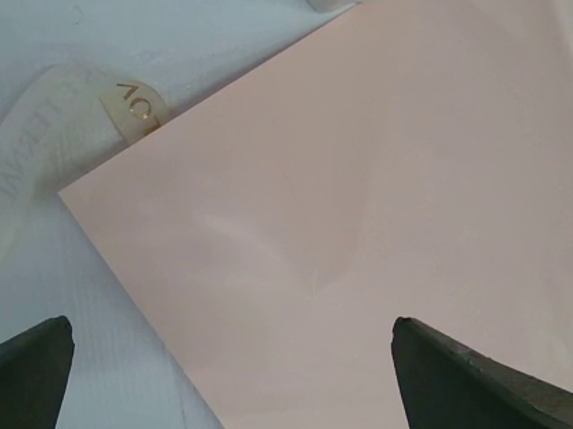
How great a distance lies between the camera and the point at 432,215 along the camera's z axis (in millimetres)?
300

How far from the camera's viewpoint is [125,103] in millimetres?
241

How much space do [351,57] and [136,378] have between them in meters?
0.188

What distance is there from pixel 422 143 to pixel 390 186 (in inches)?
1.09

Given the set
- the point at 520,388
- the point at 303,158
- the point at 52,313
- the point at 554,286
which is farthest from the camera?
the point at 554,286

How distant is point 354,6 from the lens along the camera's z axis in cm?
27.3

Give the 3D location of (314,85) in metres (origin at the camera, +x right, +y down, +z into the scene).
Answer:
(0.013, -0.061, 0.268)

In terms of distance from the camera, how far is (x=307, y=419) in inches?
11.46

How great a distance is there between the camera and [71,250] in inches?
9.44

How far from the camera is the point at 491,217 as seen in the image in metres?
0.314

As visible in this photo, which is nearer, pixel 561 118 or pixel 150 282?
pixel 150 282

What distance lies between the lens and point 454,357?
11.1cm

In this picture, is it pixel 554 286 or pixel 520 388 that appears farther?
pixel 554 286

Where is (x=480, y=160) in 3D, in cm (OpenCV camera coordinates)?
(10.4, -2.8, 30.6)

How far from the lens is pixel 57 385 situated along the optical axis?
131mm

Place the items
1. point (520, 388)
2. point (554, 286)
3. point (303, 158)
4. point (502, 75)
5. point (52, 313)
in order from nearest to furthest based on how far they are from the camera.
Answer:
1. point (520, 388)
2. point (52, 313)
3. point (303, 158)
4. point (502, 75)
5. point (554, 286)

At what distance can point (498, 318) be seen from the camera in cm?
32.5

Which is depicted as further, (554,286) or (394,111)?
(554,286)

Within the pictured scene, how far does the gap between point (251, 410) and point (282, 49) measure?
181 mm

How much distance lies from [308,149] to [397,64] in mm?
62

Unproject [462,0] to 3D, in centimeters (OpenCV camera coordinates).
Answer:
(8.7, -10.5, 29.0)

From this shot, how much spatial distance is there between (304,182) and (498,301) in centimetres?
14.1

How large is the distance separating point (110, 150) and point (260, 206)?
7.5 cm
